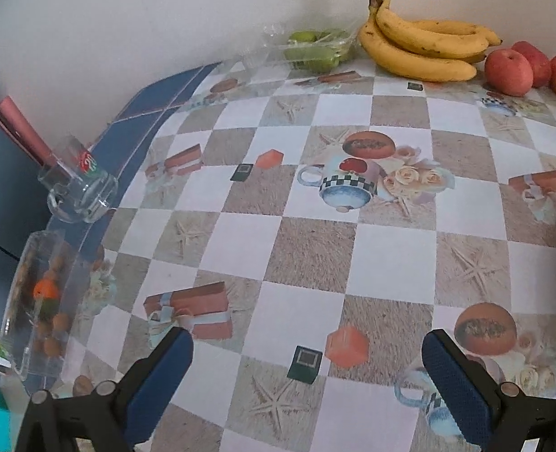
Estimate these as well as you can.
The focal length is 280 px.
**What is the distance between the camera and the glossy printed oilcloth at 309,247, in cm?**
about 22.4 cm

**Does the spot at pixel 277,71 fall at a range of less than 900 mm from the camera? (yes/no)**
yes

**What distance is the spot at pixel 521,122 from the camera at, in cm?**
about 22.0 cm

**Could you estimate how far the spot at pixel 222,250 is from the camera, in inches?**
about 9.8 in

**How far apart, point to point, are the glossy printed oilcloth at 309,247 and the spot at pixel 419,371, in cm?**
about 12.9 cm

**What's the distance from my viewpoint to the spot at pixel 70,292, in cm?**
about 27.6 cm

